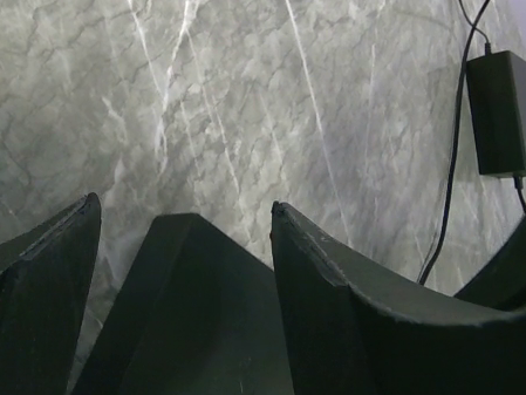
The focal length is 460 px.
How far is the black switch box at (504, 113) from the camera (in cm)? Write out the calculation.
True span: about 10.6 cm
Opposite edges: (496, 53), (513, 175)
Span in the image = sqrt((513 - 496)^2 + (175 - 53)^2) = 123 px
Distance = focal length * true span / span in the image = 460 * 10.6 / 123 = 39.6 cm
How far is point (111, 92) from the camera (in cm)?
17.5
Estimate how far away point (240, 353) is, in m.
0.153
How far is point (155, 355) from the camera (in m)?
0.133
